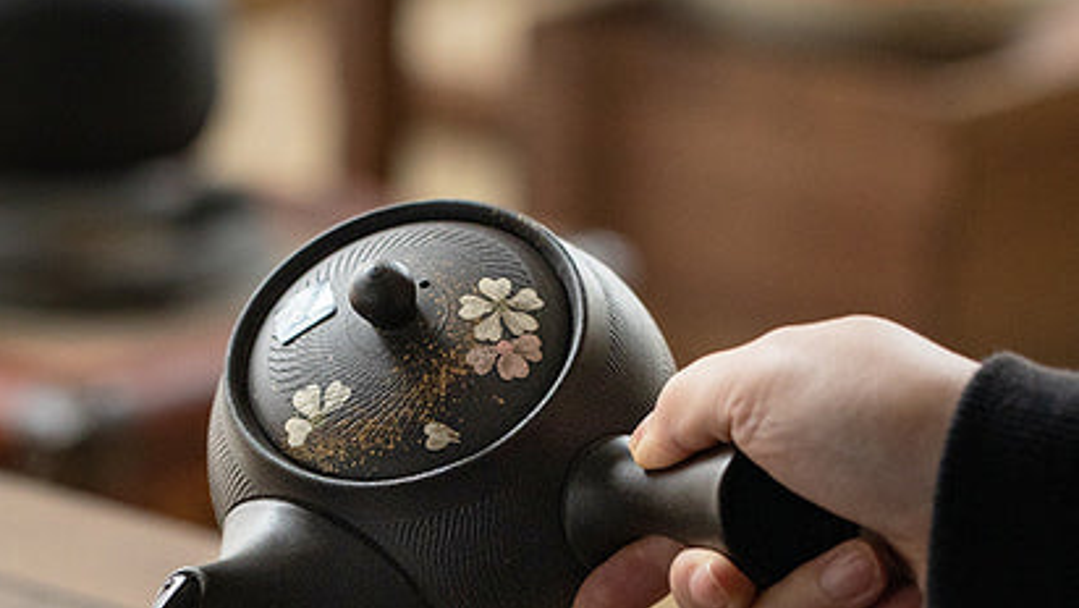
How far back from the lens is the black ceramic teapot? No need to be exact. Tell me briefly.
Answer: Maybe 40 inches.
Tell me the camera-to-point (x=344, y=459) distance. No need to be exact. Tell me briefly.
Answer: Around 40 inches.
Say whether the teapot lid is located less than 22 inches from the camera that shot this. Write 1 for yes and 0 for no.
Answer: 0
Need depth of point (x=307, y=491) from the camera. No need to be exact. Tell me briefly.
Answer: I'd estimate 40 inches.
